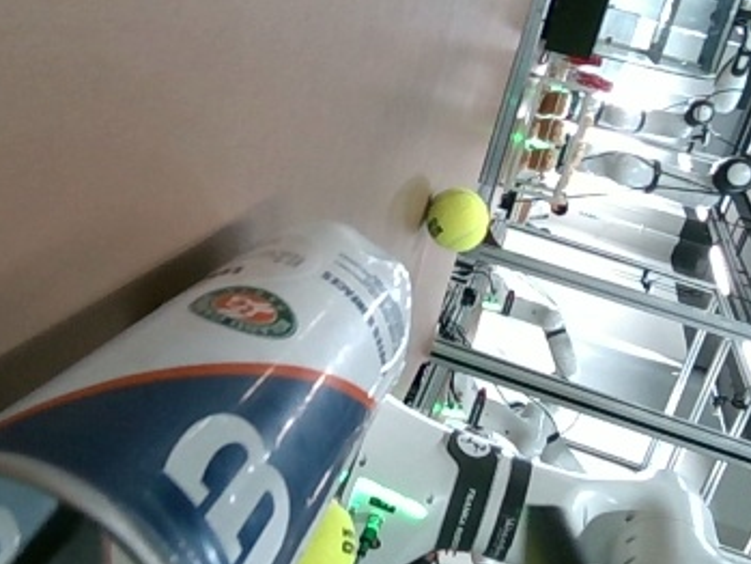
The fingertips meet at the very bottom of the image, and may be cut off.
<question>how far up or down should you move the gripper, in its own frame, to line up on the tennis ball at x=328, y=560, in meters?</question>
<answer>0.151 meters down.</answer>
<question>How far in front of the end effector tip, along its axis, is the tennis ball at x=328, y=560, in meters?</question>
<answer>Approximately 0.314 meters.</answer>
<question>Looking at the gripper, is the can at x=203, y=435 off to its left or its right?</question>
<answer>Left.</answer>
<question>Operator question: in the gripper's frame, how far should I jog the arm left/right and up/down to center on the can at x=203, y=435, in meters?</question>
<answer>0.023 meters left, 0.023 meters up.</answer>
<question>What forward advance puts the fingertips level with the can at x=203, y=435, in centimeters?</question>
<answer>Approximately 0.8 centimeters.</answer>
